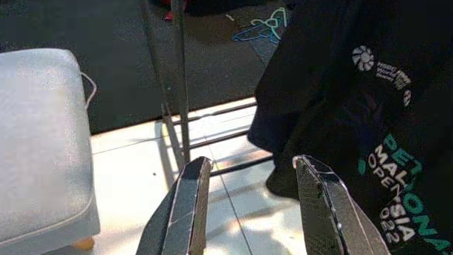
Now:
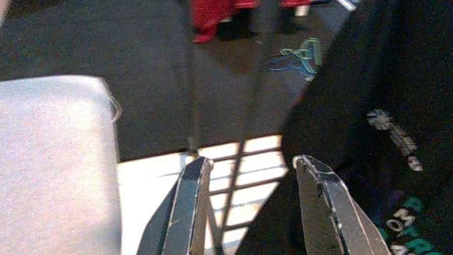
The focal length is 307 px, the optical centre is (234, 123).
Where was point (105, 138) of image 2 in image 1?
[74, 97]
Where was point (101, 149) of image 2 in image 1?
[70, 106]
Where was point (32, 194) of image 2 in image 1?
[6, 145]
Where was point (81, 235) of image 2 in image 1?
[53, 175]
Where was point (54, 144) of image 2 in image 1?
[25, 104]
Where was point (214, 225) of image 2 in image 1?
hidden
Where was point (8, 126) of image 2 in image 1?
out of view
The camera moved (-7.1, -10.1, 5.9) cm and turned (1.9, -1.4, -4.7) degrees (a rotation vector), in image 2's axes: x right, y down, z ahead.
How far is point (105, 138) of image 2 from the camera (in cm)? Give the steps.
Same point in image 1: (74, 97)
Lens distortion: small
With the camera's turn undone = (74, 97) rotated by (-1.9, 1.4, 4.7) degrees = (86, 95)
Shift in y = 95 - 138 = -43 px
Pixels from centre = 95 - 123 = -28 px
Depth = (focal length × move down - pixels from centre × move ahead) / shift = (307 × (-10.1) - (-28) × 5.9) / (-43) = (-3100.7 - (-165.2)) / (-43) = -2935.5 / (-43) = 68.3 cm
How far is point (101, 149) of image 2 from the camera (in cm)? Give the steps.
Same point in image 1: (70, 106)
Lens distortion: small
With the camera's turn undone = (70, 106) rotated by (-1.9, 1.4, 4.7) degrees = (81, 103)
Shift in y = 103 - 149 = -46 px
Pixels from centre = 103 - 123 = -20 px
Depth = (focal length × move down - pixels from centre × move ahead) / shift = (307 × (-10.1) - (-20) × 5.9) / (-46) = (-3100.7 - (-118)) / (-46) = -2982.7 / (-46) = 64.8 cm
